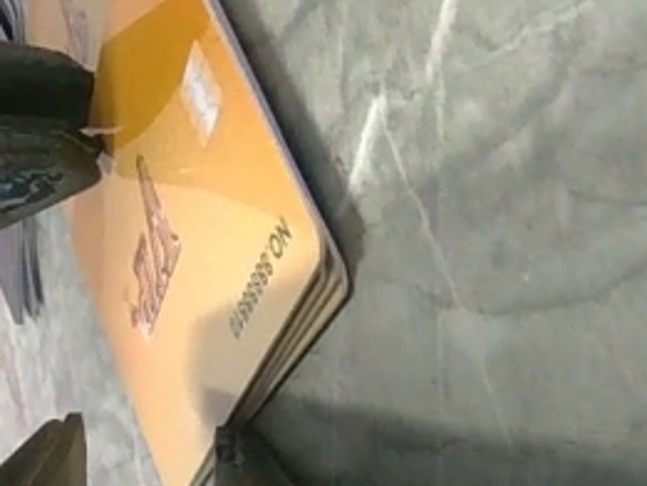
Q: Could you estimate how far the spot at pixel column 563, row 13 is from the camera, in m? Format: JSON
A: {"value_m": 0.075}
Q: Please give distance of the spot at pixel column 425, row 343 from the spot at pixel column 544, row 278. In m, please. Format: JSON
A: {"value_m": 0.020}
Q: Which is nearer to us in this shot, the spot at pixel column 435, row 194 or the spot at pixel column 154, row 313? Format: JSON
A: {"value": "spot at pixel column 435, row 194"}
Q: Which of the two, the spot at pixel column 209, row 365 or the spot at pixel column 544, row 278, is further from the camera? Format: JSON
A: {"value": "spot at pixel column 209, row 365"}
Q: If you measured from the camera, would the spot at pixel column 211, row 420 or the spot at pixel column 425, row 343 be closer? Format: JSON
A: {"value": "spot at pixel column 425, row 343"}
